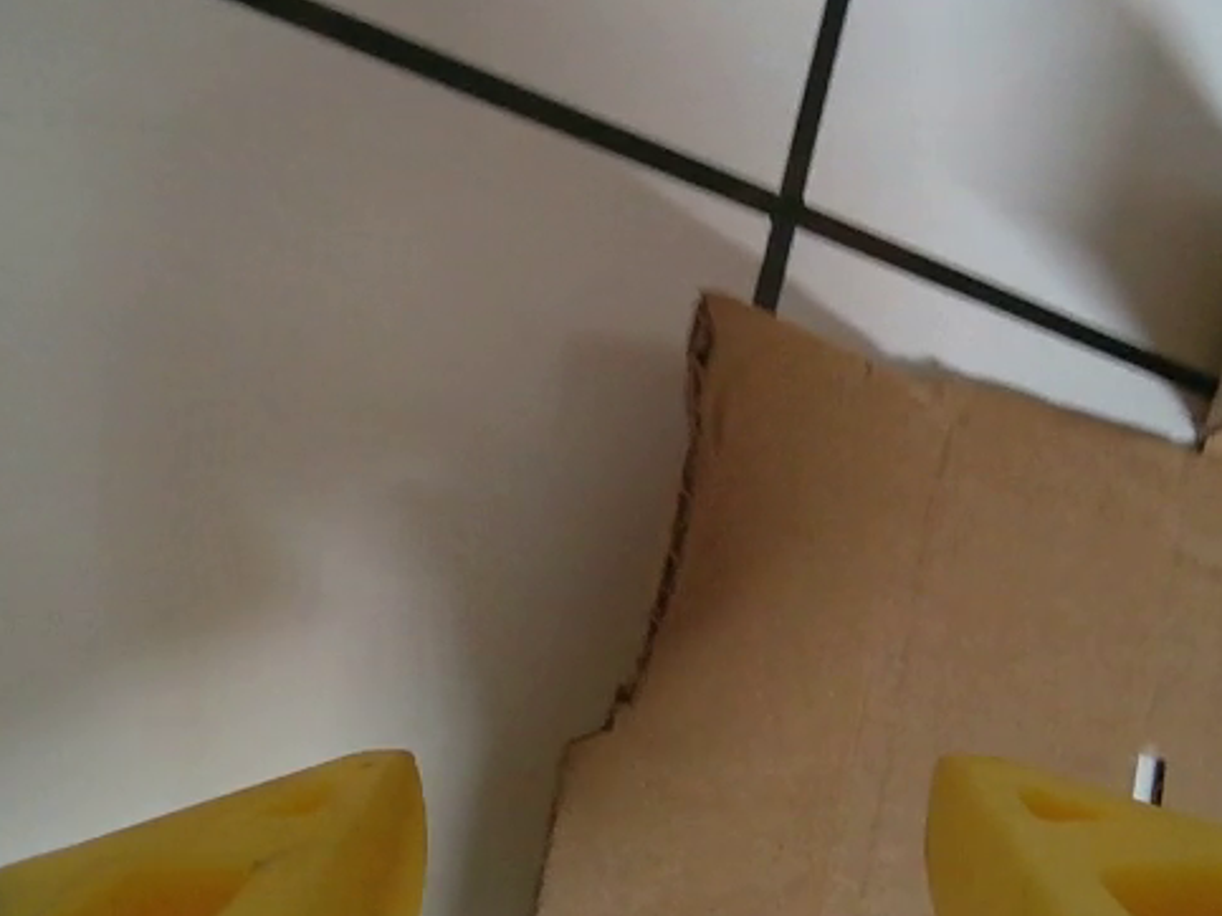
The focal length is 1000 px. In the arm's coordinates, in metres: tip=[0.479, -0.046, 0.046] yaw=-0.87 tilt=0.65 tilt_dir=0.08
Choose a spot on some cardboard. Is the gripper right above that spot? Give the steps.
Cardboard: at (922, 570)
Going straight down, the gripper lands at: (563, 727)
Gap right in the image ≈ 0.054 m
Gap up in the image ≈ 0.017 m
Image right, in the arm's axes = (cos(yaw), sin(yaw)) = (cos(-0.87), sin(-0.87)) = (0.645, -0.764)
Image up, in the arm's axes = (-sin(yaw), cos(yaw)) = (0.764, 0.645)
Move = gap right * image right + gap up * image up = 0.054 * (0.645, -0.764) + 0.017 * (0.764, 0.645) = (0.048, -0.030) m
Target = tip + move = (0.479, -0.046) + (0.048, -0.030) = (0.527, -0.076) m
Distance to move = sqrt(0.048^2 + (-0.030)^2) = 0.057 m
Lined up (within 0.02 m)? 0.057 >= 0.02, so no
